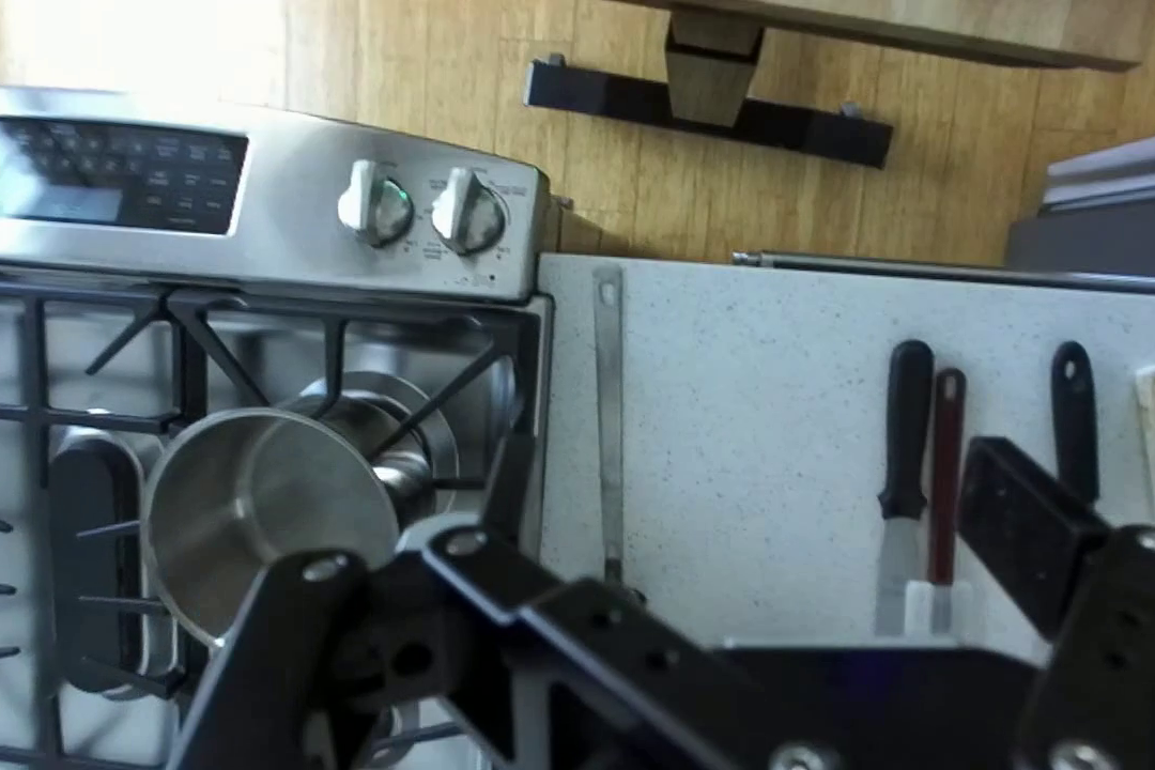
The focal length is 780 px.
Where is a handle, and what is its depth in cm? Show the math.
Location: (914, 362)
Edge pixels: (901, 516), (911, 340)
Apparent size = √((911 − 901)² + (516 − 340)²) = 176 px
Actual size ≈ 13.2 cm
Distance = focal length × actual size / apparent size = 780 × 13.2 / 176 = 58.5 cm
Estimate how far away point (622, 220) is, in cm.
163.4
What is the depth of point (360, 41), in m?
1.652
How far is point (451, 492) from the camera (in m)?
0.638
